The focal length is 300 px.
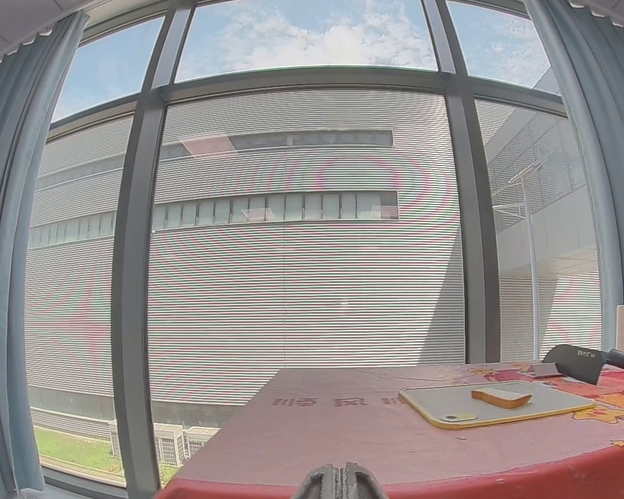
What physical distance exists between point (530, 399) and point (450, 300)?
84.3 cm

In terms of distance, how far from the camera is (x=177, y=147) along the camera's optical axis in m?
1.41

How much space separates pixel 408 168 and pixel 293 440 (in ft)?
4.03

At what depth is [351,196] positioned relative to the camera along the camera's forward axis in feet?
4.19

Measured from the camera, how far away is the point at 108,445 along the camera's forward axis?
3.596 feet

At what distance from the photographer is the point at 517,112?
1.29 metres

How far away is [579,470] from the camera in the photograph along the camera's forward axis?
154mm

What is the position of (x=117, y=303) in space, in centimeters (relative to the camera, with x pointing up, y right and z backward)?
(-18.8, -79.3, -111.2)

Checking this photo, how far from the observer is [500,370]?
24.02 inches

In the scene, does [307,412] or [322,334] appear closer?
[307,412]

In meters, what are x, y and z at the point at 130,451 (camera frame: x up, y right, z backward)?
(-0.793, -0.777, -0.976)

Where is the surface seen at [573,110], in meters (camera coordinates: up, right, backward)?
(0.734, 1.207, -1.138)

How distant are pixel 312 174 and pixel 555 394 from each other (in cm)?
116.0

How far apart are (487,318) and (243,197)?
1.09 meters

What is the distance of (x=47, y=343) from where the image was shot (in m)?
1.23

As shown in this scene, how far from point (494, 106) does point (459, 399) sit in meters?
1.47

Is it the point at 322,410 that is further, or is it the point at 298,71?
the point at 298,71

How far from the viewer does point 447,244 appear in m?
1.20

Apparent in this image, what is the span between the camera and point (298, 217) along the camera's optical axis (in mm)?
1276

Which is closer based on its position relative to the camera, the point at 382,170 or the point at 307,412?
the point at 307,412

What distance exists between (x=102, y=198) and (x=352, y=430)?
157.0cm
